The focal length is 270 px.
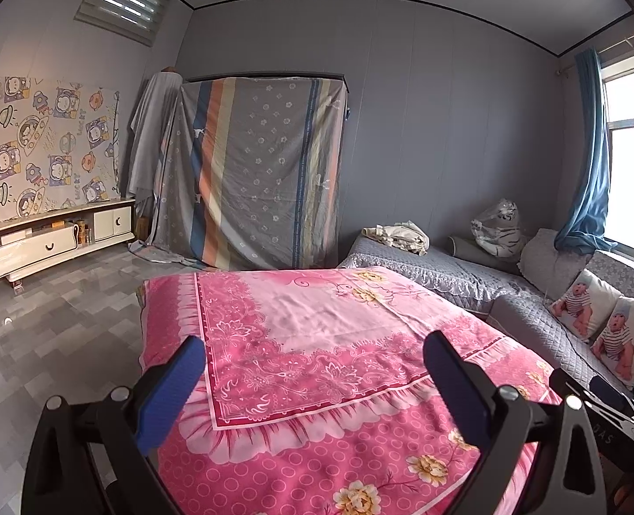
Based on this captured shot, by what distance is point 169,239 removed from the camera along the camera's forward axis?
90.37 inches

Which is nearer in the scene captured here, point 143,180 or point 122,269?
point 122,269

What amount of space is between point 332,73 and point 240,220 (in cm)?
137.6

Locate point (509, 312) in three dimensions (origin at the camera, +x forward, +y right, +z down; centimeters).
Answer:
(117.4, 103.6, 29.0)

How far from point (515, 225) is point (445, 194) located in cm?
72.5

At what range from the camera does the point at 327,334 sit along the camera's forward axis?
50.0cm

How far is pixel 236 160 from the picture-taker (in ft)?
6.571

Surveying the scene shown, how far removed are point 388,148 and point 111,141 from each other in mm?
2652

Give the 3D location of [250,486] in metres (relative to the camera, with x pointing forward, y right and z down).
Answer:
(0.185, -0.064, 0.218)

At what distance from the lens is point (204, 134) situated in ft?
6.566

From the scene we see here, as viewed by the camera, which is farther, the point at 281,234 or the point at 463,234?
the point at 463,234

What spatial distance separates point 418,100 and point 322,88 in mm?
960

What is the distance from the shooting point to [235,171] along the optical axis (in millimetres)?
2022

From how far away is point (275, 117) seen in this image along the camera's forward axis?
1.860 meters

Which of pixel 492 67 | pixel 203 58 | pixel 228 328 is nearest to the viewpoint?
pixel 228 328

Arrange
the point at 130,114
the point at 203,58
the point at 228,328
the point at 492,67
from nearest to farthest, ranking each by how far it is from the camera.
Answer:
the point at 228,328, the point at 492,67, the point at 130,114, the point at 203,58

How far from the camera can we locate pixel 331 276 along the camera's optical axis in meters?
0.800

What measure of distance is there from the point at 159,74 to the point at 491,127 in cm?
334.0

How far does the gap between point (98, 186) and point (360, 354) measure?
8.879 feet

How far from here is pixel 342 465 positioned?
225 millimetres

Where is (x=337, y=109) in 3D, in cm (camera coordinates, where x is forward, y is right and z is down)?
(177.1, 15.1, -108.0)

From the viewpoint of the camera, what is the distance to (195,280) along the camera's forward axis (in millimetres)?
619

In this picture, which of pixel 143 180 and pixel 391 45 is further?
pixel 143 180
